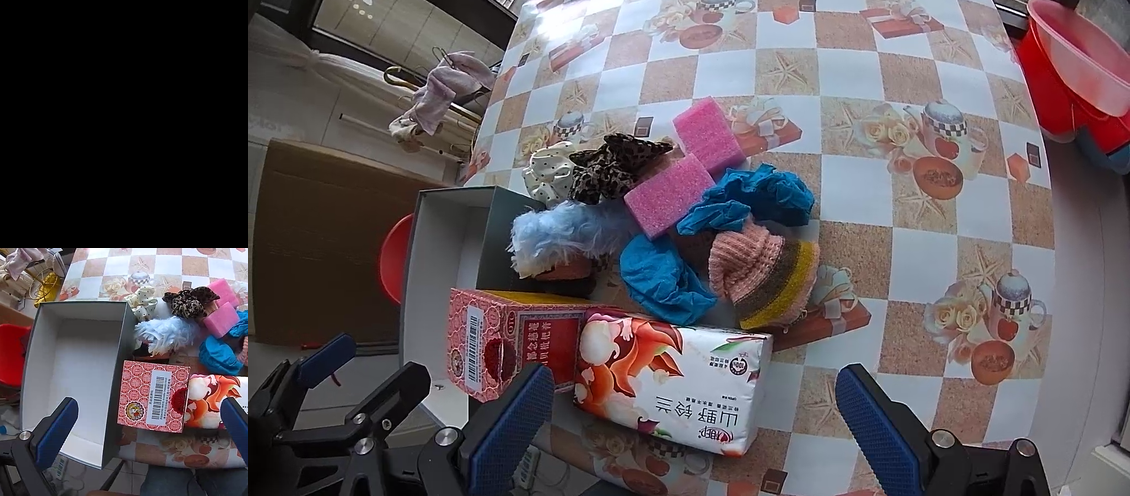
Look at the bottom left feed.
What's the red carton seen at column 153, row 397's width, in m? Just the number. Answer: 0.075
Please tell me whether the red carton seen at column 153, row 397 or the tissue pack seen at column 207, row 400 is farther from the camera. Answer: tissue pack
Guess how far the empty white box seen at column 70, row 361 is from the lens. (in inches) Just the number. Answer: 14.2
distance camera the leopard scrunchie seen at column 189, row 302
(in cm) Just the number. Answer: 27.3
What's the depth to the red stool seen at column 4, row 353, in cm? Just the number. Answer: 56.2
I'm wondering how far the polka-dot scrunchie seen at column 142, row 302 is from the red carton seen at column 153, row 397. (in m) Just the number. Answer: 0.198
